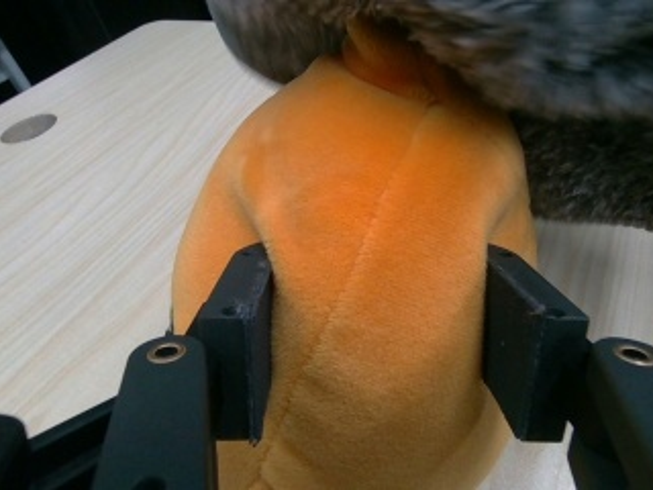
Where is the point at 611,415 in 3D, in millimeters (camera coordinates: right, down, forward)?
(38, 23, 58)

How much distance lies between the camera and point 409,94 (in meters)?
0.121

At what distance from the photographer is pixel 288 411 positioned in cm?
8.4

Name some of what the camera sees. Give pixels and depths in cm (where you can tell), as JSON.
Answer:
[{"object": "grey fur", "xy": [617, 123]}, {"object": "orange plush", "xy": [370, 233], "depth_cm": 8.6}]

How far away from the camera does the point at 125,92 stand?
1.393 feet

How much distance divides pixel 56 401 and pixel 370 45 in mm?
200

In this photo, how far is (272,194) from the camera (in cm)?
9.5

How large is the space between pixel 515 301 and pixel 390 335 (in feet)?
0.076

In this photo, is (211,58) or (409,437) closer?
(409,437)

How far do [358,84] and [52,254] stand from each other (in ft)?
0.799

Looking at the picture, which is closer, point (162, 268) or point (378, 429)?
point (378, 429)

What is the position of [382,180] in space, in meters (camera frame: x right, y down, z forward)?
(0.011, -0.013, 0.090)

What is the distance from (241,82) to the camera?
0.402 metres

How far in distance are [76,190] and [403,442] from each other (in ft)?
1.033

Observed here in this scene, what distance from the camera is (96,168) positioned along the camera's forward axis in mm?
335

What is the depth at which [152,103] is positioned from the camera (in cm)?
40.1

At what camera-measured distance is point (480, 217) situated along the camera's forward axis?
9.2cm
